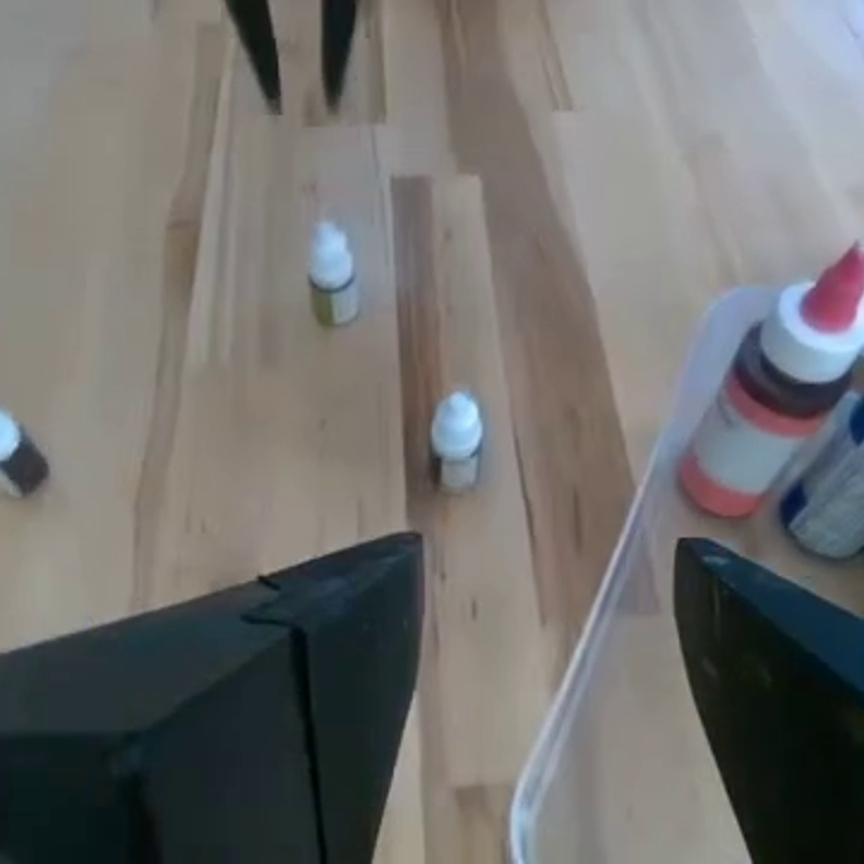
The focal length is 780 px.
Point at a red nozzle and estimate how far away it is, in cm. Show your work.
Position in the image: (831, 303)
Edge pixels: (818, 330), (861, 244)
Size in pixels = sqrt((861 - 818)**2 + (330 - 244)**2) = 96 px
Physical size ~ 2.5 cm
Depth = focal length * physical size / size in pixels = 780 * 2.5 / 96 = 20.3 cm
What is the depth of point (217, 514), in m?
0.280
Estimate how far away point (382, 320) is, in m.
0.332
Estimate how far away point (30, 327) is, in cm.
31.9
